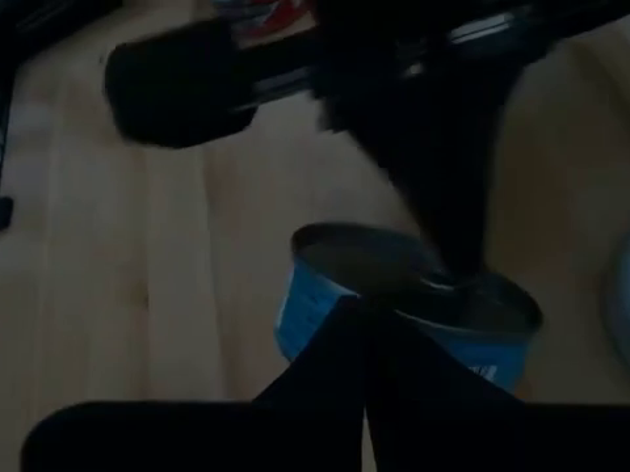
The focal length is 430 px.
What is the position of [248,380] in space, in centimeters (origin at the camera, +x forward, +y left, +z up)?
(21.0, 3.3, -7.2)

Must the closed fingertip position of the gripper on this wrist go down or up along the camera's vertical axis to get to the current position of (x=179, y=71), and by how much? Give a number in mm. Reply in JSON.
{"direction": "up", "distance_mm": 65}

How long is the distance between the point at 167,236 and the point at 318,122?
115 millimetres

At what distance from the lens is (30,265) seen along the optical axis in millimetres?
301

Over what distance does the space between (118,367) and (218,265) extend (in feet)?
0.273

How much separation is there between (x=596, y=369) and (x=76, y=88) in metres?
0.402

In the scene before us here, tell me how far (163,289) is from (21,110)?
0.838ft

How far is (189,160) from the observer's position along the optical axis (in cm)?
27.5

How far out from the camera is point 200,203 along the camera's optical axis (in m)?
0.260

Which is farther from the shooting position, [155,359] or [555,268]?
[155,359]

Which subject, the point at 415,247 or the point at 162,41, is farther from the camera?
the point at 415,247

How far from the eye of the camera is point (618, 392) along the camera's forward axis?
0.506 ft

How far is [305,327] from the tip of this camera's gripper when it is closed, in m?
0.029

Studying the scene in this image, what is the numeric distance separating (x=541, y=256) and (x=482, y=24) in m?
0.100

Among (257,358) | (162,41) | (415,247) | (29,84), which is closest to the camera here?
(162,41)

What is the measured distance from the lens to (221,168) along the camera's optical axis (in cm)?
26.3

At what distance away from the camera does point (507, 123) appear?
20.4 cm

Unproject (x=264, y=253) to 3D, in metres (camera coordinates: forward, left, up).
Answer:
(0.231, 0.027, -0.010)

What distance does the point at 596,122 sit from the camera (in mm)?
188

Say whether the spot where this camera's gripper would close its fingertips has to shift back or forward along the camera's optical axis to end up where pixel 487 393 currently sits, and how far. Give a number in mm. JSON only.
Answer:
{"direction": "back", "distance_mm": 51}

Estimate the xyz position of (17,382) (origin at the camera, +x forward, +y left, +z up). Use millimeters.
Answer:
(269, 190, -94)

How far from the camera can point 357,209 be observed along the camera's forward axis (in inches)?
8.62

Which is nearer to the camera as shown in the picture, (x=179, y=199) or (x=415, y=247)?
(x=415, y=247)

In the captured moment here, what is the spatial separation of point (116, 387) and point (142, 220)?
4.00 inches

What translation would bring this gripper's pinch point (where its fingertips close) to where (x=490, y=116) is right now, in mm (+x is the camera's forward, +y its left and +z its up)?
(27, -45, 58)

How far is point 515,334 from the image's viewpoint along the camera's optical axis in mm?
133

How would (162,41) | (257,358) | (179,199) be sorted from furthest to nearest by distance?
(179,199)
(257,358)
(162,41)
